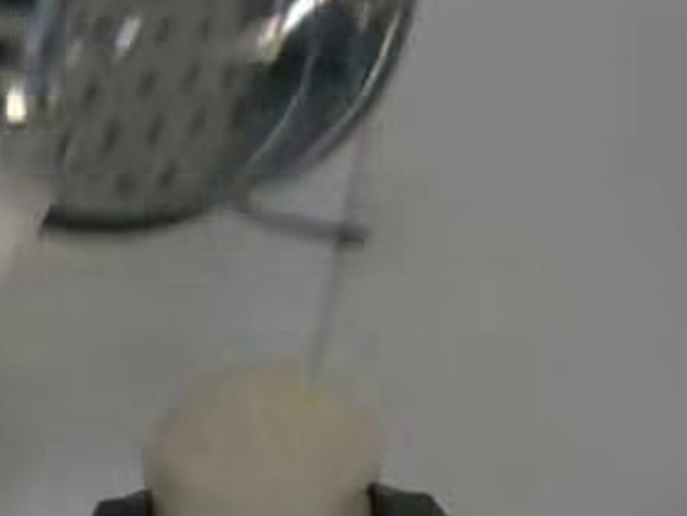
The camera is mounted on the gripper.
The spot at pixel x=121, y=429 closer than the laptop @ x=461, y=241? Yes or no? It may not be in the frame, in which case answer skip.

skip

What distance separates the spot at pixel x=125, y=434 from the camera?

Looks like 50.0 centimetres.

What distance is the baozi @ x=260, y=463 from the camera at? It may not be in the frame, in which case answer skip.

Its depth is about 21.6 centimetres.

Can you see the steamer? Yes or no?

Yes

